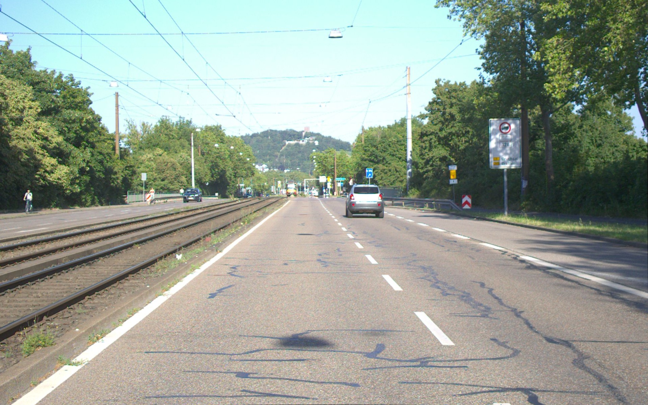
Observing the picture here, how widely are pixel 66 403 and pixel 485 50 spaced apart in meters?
61.6

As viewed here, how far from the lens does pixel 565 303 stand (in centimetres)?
1571

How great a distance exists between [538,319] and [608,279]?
6.71 meters

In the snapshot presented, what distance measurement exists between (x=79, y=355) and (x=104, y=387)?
1466 millimetres

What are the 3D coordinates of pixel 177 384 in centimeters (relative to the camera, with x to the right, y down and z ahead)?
(-114, 145, 910)

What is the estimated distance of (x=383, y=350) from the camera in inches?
433

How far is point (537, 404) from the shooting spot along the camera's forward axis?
8387 mm

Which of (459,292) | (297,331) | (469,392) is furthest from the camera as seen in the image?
(459,292)

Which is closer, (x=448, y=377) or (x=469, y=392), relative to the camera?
(x=469, y=392)

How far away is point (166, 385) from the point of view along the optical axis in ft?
29.4

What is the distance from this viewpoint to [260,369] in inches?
388

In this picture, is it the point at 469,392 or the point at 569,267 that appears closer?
the point at 469,392

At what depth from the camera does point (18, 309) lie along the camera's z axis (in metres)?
15.9

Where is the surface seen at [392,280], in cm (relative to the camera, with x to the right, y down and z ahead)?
(119, 137, 1947)

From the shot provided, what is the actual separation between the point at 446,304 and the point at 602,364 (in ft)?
17.3

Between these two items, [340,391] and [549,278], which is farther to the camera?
[549,278]

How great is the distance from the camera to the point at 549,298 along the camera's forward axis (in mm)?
16398

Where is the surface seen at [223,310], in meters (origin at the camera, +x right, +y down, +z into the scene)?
(-1.23, 1.40, 14.50)

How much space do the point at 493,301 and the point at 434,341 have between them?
4.43 meters

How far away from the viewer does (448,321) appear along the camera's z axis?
44.2 feet

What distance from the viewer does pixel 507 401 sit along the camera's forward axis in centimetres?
835

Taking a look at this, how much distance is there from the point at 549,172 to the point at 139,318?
5739 centimetres

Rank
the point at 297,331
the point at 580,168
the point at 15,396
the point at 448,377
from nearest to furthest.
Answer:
the point at 15,396 < the point at 448,377 < the point at 297,331 < the point at 580,168
